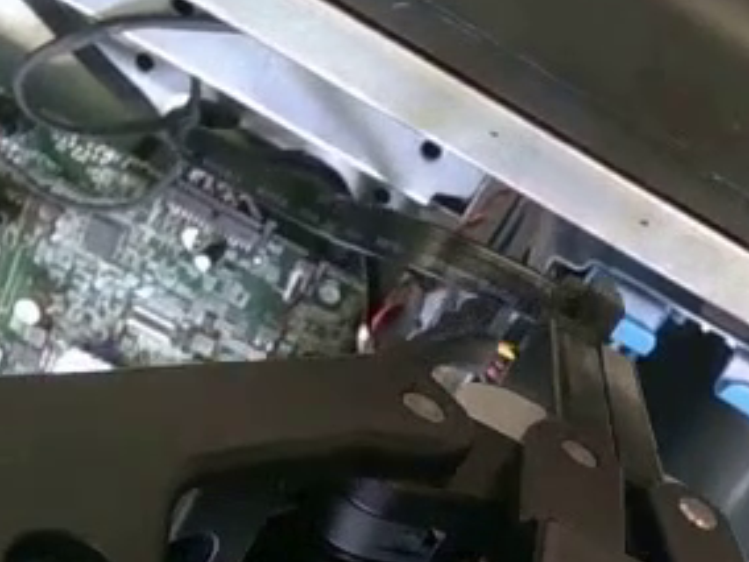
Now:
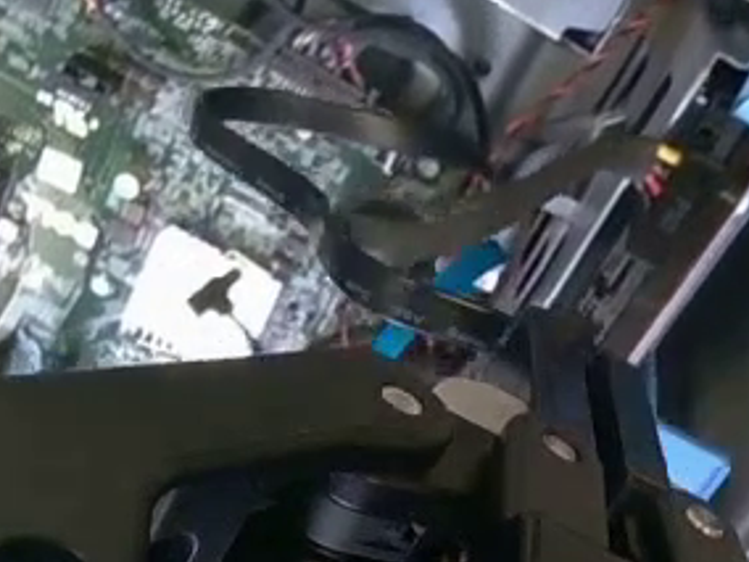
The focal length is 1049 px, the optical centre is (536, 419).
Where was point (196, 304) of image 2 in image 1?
hidden
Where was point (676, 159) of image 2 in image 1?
[518, 357]
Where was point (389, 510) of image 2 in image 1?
on the gripper
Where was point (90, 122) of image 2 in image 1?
out of view
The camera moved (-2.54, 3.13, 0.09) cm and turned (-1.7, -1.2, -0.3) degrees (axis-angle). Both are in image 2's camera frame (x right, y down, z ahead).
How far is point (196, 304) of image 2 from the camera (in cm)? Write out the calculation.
Same point in image 1: hidden, so can't triangulate
Depth ≈ 37.2 cm
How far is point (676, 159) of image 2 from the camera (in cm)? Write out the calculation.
Same point in image 1: (518, 357)
Lens distortion: small
With the camera's turn undone = (518, 357) rotated by (1.7, 1.2, 0.3) degrees = (540, 326)
Parallax in y = 326 − 159 = 167 px
Pixels from centre = 326 − 419 = -93 px
Depth = (focal length × move down − pixels from centre × move ahead) ÷ parallax = (1049 × 3.13 − (-93) × 0.09) ÷ 167 = (3283.37 − (-8.37)) ÷ 167 = 3291.74 ÷ 167 = 19.7 cm
